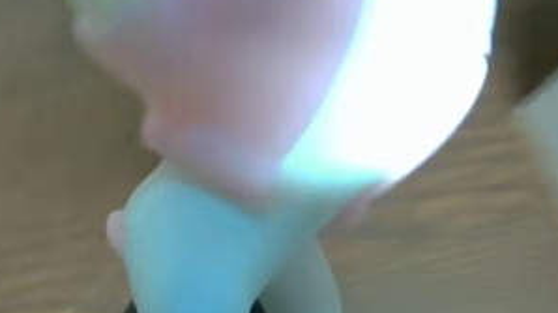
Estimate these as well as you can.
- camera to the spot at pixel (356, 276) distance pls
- 33.7 cm from the camera.
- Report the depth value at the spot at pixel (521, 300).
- 33.8 cm, roughly.
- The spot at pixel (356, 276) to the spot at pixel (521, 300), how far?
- Roughly 8.3 cm in a straight line.
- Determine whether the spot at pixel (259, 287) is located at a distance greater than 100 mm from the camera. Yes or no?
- no
